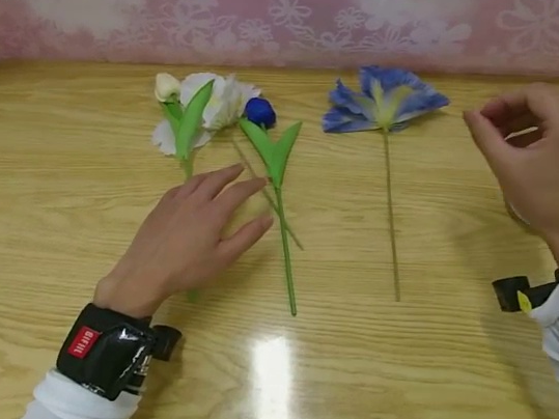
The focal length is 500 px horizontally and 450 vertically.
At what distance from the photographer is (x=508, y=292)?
0.380 meters

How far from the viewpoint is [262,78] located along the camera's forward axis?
0.639 metres

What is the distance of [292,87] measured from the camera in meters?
0.627

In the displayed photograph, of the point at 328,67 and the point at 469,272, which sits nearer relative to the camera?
the point at 469,272

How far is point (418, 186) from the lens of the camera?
0.540 meters

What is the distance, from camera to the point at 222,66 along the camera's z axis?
64.4cm

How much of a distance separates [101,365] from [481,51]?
531mm

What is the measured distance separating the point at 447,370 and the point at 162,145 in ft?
1.279

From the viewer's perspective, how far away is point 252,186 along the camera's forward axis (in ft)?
1.461

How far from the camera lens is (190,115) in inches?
21.97

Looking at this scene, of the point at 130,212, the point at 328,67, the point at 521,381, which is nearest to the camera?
the point at 521,381

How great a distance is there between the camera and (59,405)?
34.3cm

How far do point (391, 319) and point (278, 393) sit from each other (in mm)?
122

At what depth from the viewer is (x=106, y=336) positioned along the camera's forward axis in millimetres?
353

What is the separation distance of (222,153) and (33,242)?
0.222m

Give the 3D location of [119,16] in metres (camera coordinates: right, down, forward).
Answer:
(-0.188, -0.252, 0.574)

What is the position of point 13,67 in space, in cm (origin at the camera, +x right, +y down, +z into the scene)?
(-35.6, -21.0, 66.0)

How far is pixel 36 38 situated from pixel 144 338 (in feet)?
1.626

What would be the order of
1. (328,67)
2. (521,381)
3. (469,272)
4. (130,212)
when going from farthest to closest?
(328,67) > (130,212) > (469,272) > (521,381)

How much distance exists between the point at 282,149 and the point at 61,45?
13.34 inches

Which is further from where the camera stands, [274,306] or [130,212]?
[130,212]

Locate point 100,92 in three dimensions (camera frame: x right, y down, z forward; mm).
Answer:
(-231, -168, 638)
